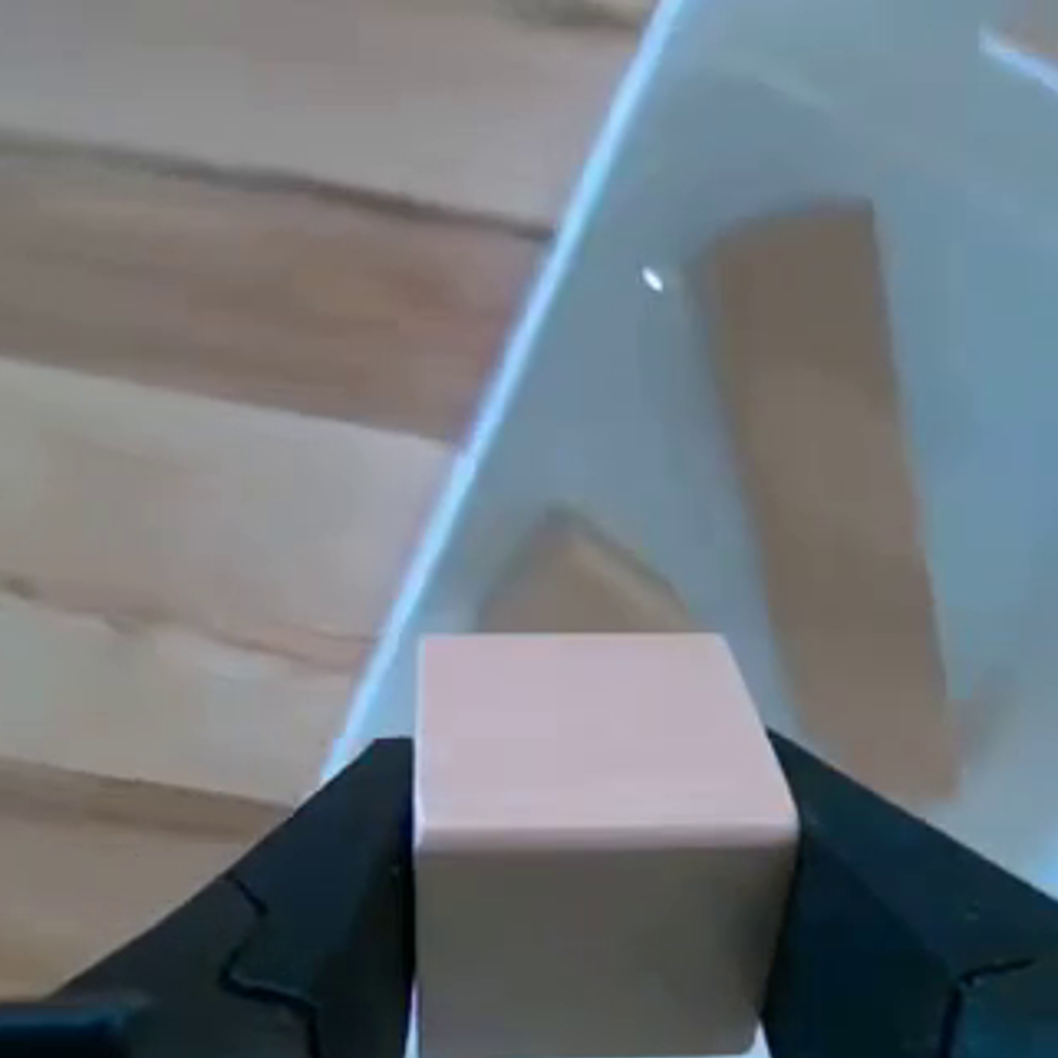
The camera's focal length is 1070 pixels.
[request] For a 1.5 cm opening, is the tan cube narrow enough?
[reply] No.
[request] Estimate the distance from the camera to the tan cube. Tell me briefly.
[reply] It's 8.5 cm away.
